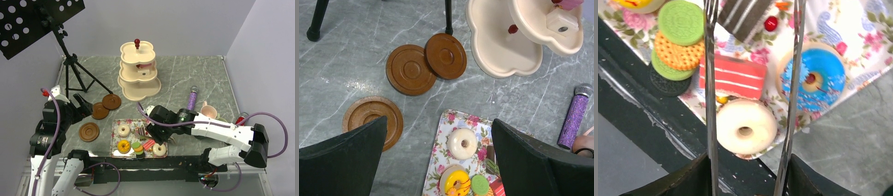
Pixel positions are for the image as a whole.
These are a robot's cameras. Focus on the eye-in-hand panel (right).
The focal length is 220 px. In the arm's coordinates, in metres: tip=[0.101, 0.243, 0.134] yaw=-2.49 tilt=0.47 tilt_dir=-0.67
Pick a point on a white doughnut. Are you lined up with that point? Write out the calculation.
White doughnut: at (746, 127)
Spot straight below the gripper: (762, 115)
Error right in the picture ≈ -0.019 m
Error up in the picture ≈ -0.020 m
Picture right, in the arm's axes = (cos(yaw), sin(yaw)) = (cos(-2.49), sin(-2.49)) = (-0.795, -0.606)
Picture up, in the arm's axes = (-sin(yaw), cos(yaw)) = (0.606, -0.795)
Move = error right * picture right + error up * picture up = -0.019 * (-0.795, -0.606) + (-0.020) * (0.606, -0.795) = (0.003, 0.027) m
New position = tip + move = (0.101, 0.243) + (0.003, 0.027) = (0.104, 0.270) m
Distance to move = sqrt(0.003^2 + 0.027^2) = 0.027 m
Lined up (within 0.02 m)? 0.027 >= 0.02, so no
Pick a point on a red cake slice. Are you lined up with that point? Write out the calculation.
Red cake slice: at (732, 77)
Spot straight below the gripper: (762, 115)
Error right in the picture ≈ -0.031 m
Error up in the picture ≈ 0.037 m
Picture right, in the arm's axes = (cos(yaw), sin(yaw)) = (cos(-2.49), sin(-2.49)) = (-0.795, -0.606)
Picture up, in the arm's axes = (-sin(yaw), cos(yaw)) = (0.606, -0.795)
Move = error right * picture right + error up * picture up = -0.031 * (-0.795, -0.606) + 0.037 * (0.606, -0.795) = (0.047, -0.011) m
New position = tip + move = (0.101, 0.243) + (0.047, -0.011) = (0.148, 0.232) m
Distance to move = sqrt(0.047^2 + (-0.011)^2) = 0.048 m
Lined up (within 0.02 m)? 0.048 >= 0.02, so no
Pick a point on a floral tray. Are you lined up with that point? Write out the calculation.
Floral tray: at (863, 49)
Spot straight below the gripper: (762, 115)
Error right in the picture ≈ 0.099 m
Error up in the picture ≈ 0.063 m
Picture right, in the arm's axes = (cos(yaw), sin(yaw)) = (cos(-2.49), sin(-2.49)) = (-0.795, -0.606)
Picture up, in the arm's axes = (-sin(yaw), cos(yaw)) = (0.606, -0.795)
Move = error right * picture right + error up * picture up = 0.099 * (-0.795, -0.606) + 0.063 * (0.606, -0.795) = (-0.041, -0.110) m
New position = tip + move = (0.101, 0.243) + (-0.041, -0.110) = (0.060, 0.133) m
Distance to move = sqrt((-0.041)^2 + (-0.110)^2) = 0.117 m
Lined up (within 0.02 m)? 0.117 >= 0.02, so no
